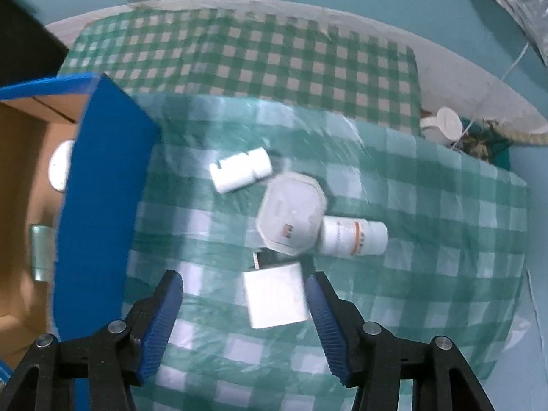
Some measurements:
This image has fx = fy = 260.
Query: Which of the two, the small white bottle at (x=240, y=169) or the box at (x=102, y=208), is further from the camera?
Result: small white bottle
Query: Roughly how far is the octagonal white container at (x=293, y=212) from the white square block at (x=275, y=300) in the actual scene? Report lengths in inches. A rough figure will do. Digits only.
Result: 3
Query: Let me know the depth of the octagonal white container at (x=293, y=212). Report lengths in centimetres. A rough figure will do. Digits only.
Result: 21
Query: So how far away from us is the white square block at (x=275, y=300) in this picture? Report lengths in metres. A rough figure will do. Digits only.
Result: 0.20
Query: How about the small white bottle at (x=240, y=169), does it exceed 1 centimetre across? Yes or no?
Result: yes
